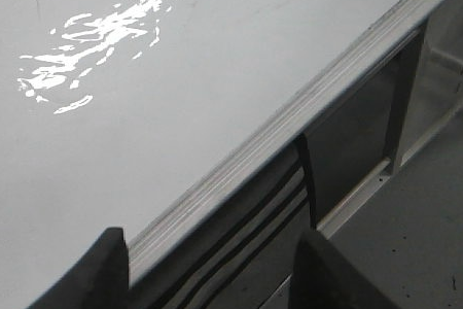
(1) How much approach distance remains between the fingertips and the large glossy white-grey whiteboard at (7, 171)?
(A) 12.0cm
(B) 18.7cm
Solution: A
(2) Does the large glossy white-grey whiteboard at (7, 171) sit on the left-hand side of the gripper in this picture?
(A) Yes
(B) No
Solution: A
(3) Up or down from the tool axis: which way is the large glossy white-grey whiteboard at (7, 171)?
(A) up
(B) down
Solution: B
